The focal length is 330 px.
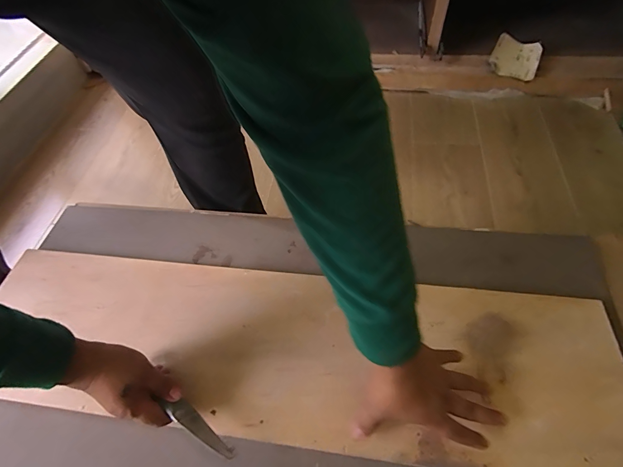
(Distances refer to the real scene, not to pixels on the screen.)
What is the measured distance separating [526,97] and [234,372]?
3.837 feet

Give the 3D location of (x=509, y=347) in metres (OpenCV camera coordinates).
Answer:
(0.274, 0.158, 0.458)

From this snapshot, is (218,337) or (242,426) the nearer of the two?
(242,426)

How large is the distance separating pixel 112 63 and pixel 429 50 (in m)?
1.02

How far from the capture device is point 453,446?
397mm

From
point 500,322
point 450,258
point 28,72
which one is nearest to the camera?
point 500,322

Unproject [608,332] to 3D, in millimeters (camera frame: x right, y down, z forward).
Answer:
(401, 134, 446)

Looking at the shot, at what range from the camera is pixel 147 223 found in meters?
0.66

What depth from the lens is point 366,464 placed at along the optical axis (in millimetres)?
415

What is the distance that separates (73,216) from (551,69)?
1.39 metres

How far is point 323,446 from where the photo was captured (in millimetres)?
414

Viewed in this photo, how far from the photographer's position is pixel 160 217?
66.1 centimetres

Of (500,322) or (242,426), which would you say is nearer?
(242,426)

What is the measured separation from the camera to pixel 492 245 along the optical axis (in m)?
0.56

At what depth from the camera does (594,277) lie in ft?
1.67

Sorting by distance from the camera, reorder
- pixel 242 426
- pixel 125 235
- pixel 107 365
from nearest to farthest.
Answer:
pixel 107 365 → pixel 242 426 → pixel 125 235

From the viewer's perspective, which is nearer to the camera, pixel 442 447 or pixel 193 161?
pixel 442 447

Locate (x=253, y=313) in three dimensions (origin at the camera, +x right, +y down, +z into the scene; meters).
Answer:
(-0.090, 0.126, 0.517)

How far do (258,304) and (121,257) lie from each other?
0.911 feet

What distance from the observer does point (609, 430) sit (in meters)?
0.40

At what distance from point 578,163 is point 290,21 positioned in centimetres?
104.7

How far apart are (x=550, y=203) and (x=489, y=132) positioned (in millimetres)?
269

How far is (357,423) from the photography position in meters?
0.39
